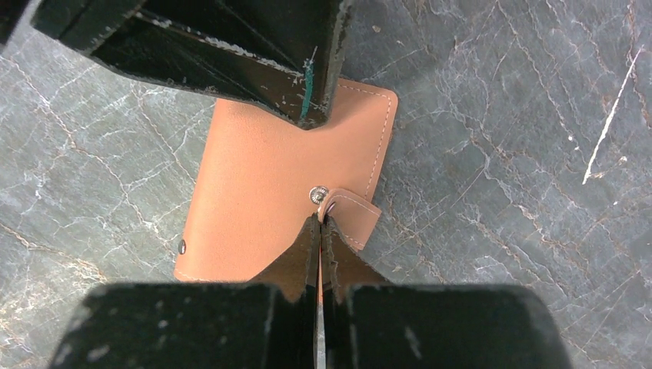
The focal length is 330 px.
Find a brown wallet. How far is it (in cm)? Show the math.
Pixel: (281, 172)
Endpoints: (199, 170), (371, 197)
Span in the image = sqrt((371 - 199)**2 + (197 - 170)**2) = 174 px
Real span ~ 7.9 cm
Depth = focal length * real span / span in the image = 330 * 7.9 / 174 = 15.0 cm
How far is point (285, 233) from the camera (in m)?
0.155
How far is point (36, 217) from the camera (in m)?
0.156
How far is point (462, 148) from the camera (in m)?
0.165
